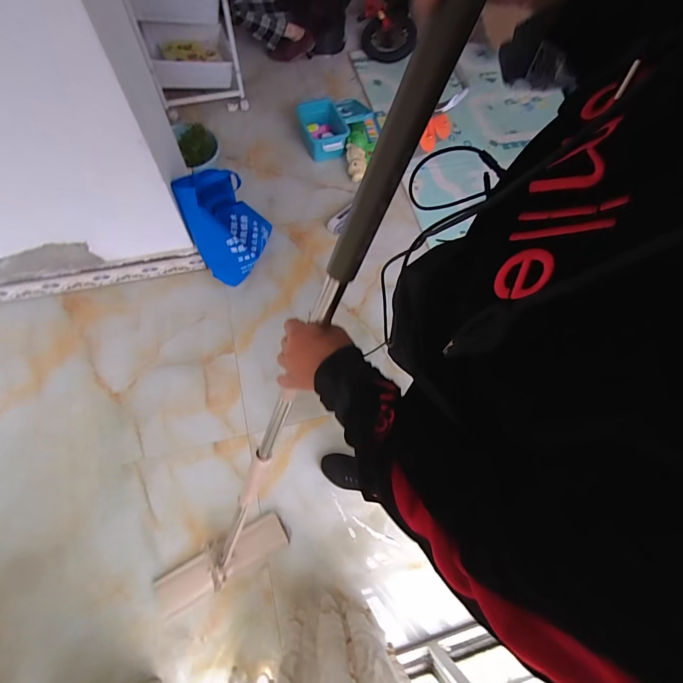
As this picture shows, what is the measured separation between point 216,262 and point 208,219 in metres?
0.176

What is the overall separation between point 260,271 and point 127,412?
67.9 centimetres

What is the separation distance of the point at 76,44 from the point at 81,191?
45.5cm

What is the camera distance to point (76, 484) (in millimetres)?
1112

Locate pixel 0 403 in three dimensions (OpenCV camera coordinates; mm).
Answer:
(-1127, 206, 1214)

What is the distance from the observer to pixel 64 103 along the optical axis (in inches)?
34.55

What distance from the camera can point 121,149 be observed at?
1002 mm

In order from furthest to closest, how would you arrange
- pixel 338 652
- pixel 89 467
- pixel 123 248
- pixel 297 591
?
pixel 123 248 > pixel 89 467 > pixel 297 591 > pixel 338 652

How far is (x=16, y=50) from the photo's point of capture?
0.767 metres

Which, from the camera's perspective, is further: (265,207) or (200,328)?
(265,207)

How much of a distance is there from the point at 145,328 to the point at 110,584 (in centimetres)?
80.6

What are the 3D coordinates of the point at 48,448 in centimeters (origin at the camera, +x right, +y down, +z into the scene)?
(-93.2, 34.1, 116.6)

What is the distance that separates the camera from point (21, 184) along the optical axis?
3.407 ft

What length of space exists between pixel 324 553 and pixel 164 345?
893 mm

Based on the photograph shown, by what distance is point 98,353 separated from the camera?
1.302 metres

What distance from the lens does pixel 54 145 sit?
0.973 meters

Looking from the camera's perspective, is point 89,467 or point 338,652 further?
point 89,467

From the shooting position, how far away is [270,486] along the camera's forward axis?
1104 mm

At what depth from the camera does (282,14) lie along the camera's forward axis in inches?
79.30

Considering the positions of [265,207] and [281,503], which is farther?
[265,207]

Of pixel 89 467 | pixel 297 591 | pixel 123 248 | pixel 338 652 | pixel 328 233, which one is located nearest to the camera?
pixel 338 652

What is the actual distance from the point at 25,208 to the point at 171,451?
84.6cm

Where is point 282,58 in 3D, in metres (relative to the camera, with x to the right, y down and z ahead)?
(-0.341, -1.648, 2.137)
